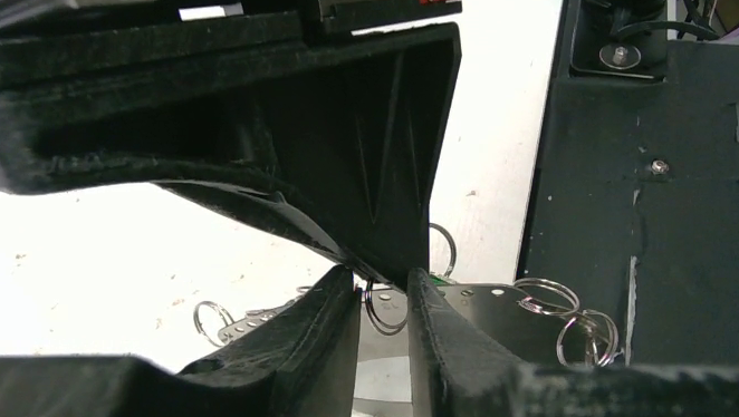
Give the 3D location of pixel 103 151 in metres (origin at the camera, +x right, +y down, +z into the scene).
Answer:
(-0.035, -0.007, 0.065)

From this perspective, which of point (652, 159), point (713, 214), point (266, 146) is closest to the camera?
point (266, 146)

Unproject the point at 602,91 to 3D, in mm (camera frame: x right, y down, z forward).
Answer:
(177, -89, 359)

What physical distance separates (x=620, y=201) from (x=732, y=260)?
72mm

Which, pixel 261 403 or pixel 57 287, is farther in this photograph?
pixel 57 287

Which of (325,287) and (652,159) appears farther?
(652,159)

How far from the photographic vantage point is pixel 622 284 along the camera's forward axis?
0.907ft

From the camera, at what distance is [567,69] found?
14.86 inches

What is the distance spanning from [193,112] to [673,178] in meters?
0.324

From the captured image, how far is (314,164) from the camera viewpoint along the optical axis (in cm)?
10.5

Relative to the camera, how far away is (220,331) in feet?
0.974

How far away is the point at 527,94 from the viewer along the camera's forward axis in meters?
0.372

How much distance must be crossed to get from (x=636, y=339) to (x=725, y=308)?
54 mm

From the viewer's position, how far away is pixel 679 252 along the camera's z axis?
28.0cm

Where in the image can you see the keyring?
(565,310)

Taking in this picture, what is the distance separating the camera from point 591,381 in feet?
0.101

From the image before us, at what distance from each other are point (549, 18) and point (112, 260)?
0.401 m

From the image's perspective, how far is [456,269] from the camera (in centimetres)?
30.3

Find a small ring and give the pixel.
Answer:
(383, 313)
